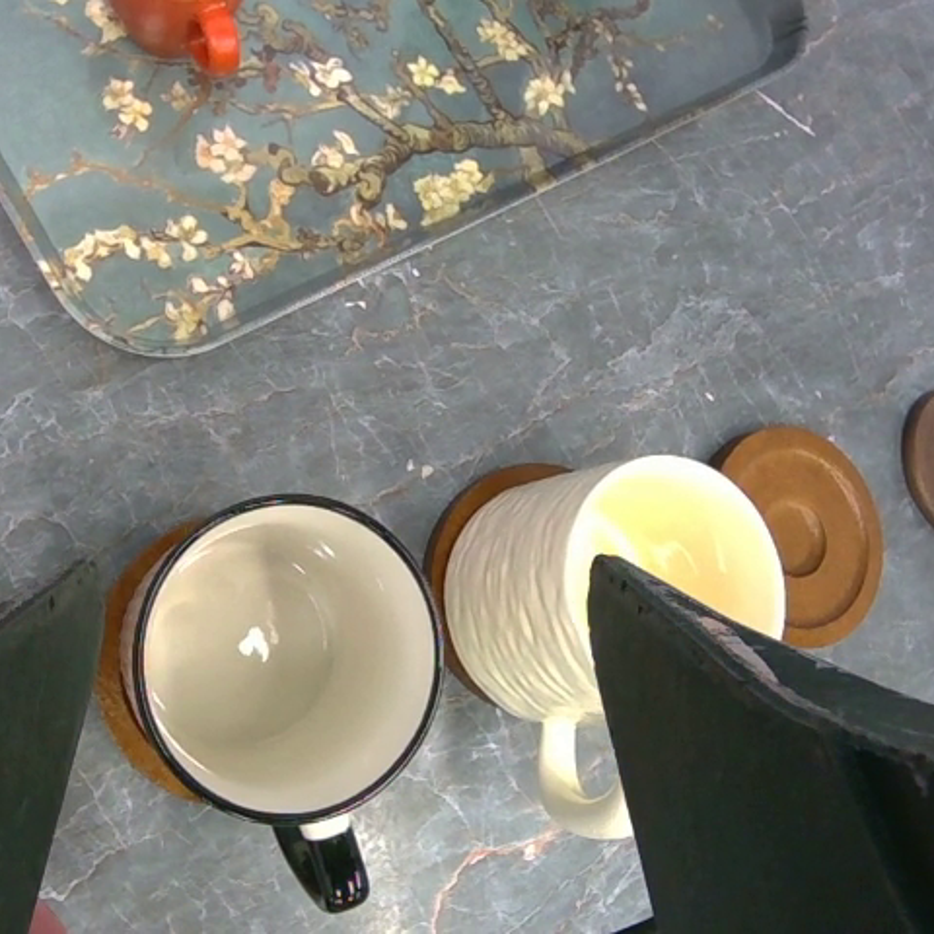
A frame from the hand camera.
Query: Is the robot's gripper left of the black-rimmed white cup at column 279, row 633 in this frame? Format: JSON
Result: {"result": false}
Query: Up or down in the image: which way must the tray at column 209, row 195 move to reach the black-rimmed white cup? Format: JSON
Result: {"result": "down"}
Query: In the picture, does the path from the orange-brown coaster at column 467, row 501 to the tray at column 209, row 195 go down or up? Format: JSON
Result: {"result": "up"}
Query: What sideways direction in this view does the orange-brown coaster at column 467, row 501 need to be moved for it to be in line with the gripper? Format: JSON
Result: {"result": "left"}
